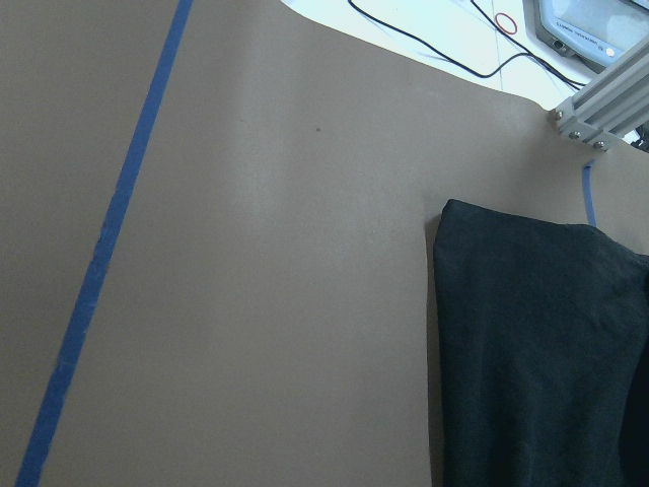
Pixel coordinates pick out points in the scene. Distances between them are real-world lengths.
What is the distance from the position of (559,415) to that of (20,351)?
1.147 ft

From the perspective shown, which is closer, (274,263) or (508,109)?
(274,263)

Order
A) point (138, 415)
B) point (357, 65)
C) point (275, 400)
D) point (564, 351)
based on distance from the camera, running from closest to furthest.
point (138, 415)
point (275, 400)
point (564, 351)
point (357, 65)

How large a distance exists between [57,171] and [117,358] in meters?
0.120

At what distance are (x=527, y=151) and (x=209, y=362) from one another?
353mm

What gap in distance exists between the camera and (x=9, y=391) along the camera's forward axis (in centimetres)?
23.3

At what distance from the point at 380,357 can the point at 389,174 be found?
14.8 centimetres

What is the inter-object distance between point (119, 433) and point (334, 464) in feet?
0.393

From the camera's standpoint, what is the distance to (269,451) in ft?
0.869

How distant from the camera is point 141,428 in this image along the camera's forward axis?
24.7cm

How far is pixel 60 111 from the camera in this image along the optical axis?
0.982 feet

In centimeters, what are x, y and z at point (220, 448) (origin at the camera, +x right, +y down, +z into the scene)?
(-5.7, 11.0, 25.6)

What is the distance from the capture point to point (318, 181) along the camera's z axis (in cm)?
35.1

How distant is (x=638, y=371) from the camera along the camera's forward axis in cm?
38.5

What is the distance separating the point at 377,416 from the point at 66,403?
17.6 centimetres

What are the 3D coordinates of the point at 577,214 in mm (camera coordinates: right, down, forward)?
(237, -30, 442)

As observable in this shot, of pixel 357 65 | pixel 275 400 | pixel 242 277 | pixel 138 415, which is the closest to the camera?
pixel 138 415

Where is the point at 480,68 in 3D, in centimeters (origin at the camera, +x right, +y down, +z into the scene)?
(21.5, -24.6, 65.3)

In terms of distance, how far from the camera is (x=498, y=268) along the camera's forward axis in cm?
37.8

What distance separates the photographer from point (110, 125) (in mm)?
308

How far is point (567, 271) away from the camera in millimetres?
402

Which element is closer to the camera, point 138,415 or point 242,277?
point 138,415

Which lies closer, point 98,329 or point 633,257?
point 98,329
